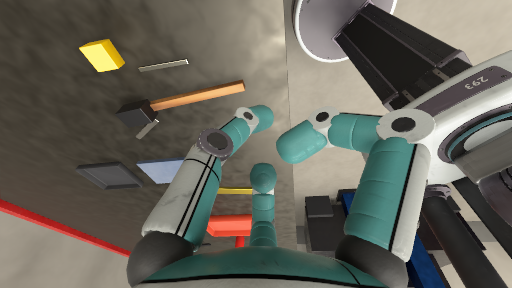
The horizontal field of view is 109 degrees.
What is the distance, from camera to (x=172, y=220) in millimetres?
50

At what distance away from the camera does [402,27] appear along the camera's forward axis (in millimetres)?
684

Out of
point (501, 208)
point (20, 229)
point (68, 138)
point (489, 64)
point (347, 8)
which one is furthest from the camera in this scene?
point (20, 229)

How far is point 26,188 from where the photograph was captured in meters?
1.028

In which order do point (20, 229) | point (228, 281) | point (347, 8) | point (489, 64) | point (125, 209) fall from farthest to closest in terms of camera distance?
point (20, 229) → point (125, 209) → point (347, 8) → point (489, 64) → point (228, 281)

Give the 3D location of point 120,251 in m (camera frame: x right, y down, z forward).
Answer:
(-1.387, 1.100, 1.892)

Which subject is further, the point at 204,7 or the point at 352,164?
the point at 352,164

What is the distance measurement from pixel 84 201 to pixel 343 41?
5.743 feet

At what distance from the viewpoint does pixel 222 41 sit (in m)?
0.443

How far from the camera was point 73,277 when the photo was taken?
2.330 meters

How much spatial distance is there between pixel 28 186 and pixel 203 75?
127.9 centimetres

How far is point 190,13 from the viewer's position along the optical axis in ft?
1.327

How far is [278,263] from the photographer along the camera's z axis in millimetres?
33

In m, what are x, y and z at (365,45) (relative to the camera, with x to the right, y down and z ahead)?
(0.481, -0.432, 0.812)

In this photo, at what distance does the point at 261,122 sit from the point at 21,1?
2.164 ft

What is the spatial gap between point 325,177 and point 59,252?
3422mm

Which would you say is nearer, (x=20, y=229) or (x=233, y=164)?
(x=233, y=164)

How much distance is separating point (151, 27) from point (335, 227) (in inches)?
116.58

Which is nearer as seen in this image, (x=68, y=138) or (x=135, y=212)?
(x=68, y=138)

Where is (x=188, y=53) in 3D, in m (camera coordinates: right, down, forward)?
(-0.170, -0.228, 0.467)

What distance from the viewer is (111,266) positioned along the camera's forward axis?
9.265 ft

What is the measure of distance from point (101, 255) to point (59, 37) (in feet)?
11.233

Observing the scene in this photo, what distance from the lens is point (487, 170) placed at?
0.290 metres
